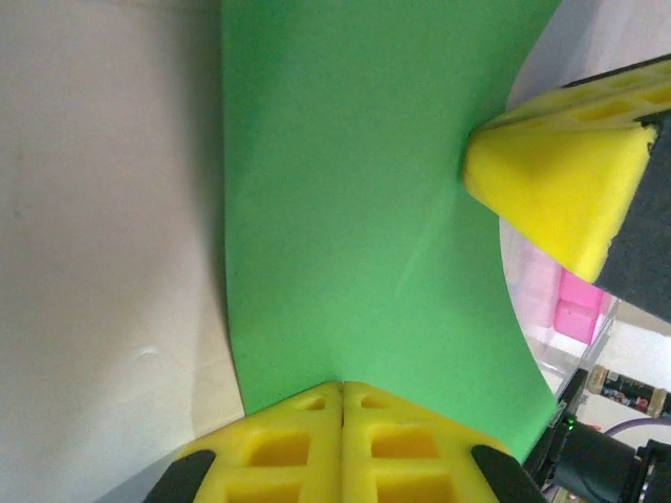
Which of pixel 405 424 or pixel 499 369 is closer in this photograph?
pixel 405 424

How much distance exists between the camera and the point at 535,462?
0.36 m

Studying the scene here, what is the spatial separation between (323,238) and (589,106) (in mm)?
72

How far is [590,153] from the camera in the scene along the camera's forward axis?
0.265 feet

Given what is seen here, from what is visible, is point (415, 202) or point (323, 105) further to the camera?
point (415, 202)

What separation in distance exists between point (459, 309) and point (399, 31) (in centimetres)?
8.4

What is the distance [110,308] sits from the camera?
0.05 metres

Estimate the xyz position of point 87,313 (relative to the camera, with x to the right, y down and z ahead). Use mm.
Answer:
(-29, 7, 48)

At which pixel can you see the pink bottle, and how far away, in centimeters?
(580, 314), 24.3 centimeters

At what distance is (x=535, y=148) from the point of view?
90 millimetres

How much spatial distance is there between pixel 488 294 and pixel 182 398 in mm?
110

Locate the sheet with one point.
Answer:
[362, 210]

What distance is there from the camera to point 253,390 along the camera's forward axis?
7.4 cm

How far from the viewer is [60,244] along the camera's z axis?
0.04 metres

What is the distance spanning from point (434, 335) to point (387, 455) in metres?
0.05

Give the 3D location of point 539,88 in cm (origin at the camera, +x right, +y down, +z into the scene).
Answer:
(6.6, -5.3, 13.3)

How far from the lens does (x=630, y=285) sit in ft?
0.29

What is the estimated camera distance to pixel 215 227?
5.8cm

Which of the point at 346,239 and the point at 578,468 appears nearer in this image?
the point at 346,239
